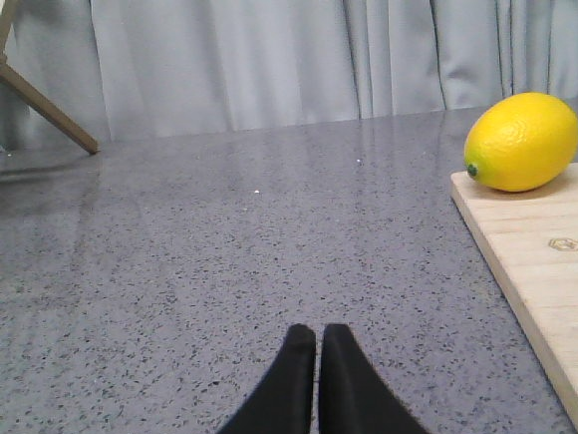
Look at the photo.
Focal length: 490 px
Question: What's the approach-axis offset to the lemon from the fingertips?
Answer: 232 mm.

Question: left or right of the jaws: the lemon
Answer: For the lemon, it's right.

